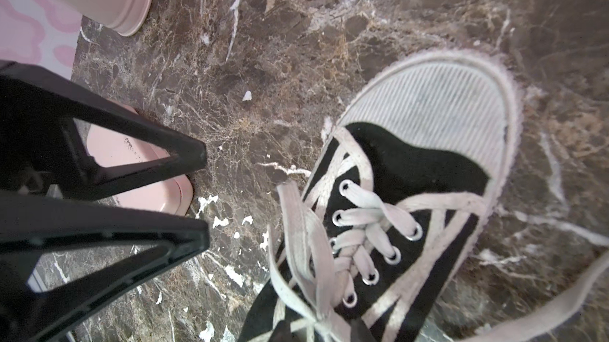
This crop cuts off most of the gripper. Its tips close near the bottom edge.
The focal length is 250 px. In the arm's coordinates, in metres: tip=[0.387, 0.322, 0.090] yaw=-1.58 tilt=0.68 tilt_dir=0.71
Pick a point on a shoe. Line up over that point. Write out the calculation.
Shoe: at (385, 220)
Spot straight below the gripper: (334, 318)
Offset right in the picture ≈ 0.018 m
Offset up in the picture ≈ 0.039 m
Picture right, in the arm's axes = (cos(yaw), sin(yaw)) = (cos(-1.58), sin(-1.58)) = (-0.009, -1.000)
Picture up, in the arm's axes = (-sin(yaw), cos(yaw)) = (1.000, -0.009)
Move = offset right * picture right + offset up * picture up = 0.018 * (-0.009, -1.000) + 0.039 * (1.000, -0.009) = (0.039, -0.018) m
Goal = tip + move = (0.387, 0.322) + (0.039, -0.018) = (0.426, 0.304) m
Length of the move = sqrt(0.039^2 + (-0.018)^2) = 0.043 m
Lined up before moving (within 0.02 m)? 0.043 >= 0.02, so no
